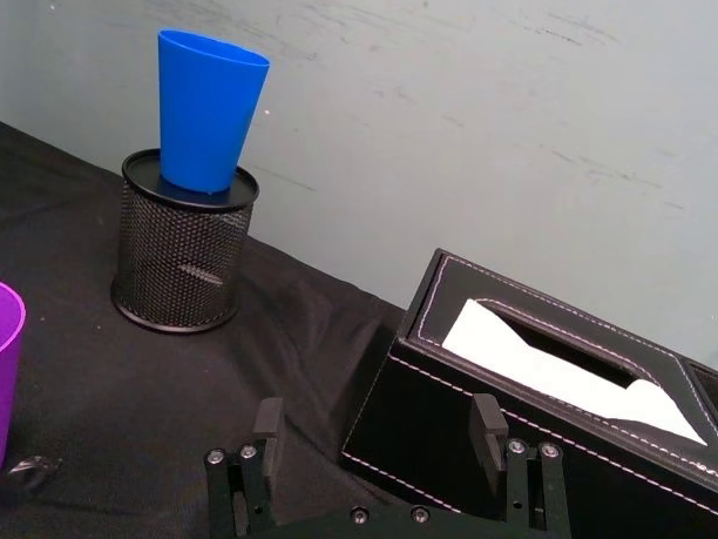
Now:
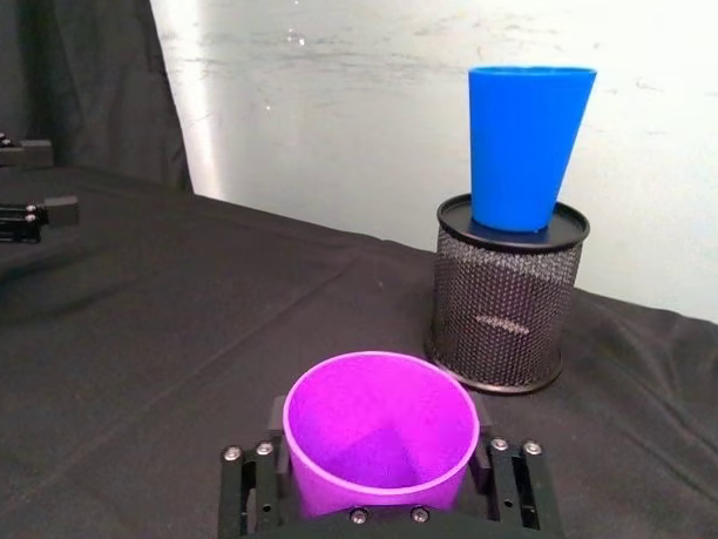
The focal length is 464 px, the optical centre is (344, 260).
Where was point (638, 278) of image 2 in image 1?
[377, 259]
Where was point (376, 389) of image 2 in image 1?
out of view
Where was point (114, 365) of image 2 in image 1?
out of view
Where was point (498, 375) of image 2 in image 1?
[163, 316]
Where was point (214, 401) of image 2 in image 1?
out of view
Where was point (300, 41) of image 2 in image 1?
out of view
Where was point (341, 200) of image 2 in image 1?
[127, 133]
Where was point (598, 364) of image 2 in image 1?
[266, 318]
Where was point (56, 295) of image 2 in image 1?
out of view
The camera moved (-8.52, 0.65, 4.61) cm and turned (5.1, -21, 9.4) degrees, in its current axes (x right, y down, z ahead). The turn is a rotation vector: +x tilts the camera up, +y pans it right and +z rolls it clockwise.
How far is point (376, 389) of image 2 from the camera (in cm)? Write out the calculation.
Match in image 1: out of view, so can't triangulate
Estimated depth ≈ 16.1 cm
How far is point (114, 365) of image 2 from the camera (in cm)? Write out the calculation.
Match in image 1: out of view, so can't triangulate
Estimated depth ≈ 30.4 cm
